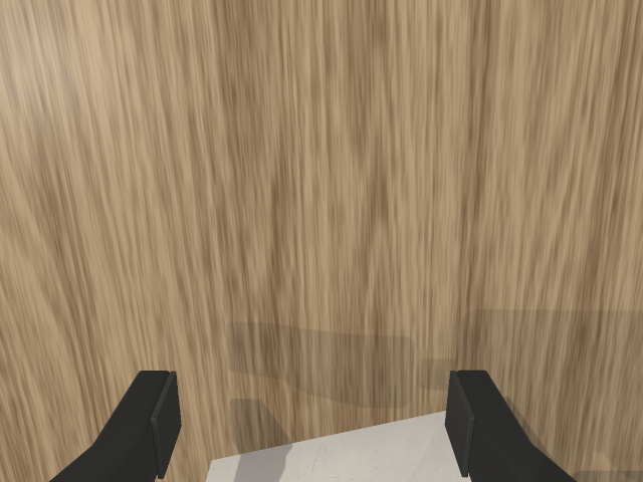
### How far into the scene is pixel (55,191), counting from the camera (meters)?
about 0.16 meters

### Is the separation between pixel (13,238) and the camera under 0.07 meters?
no

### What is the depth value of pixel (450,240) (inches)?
about 7 inches

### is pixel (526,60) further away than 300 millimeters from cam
no

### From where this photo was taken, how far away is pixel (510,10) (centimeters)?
about 14 centimeters

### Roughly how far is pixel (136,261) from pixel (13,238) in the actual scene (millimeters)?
about 37 millimeters

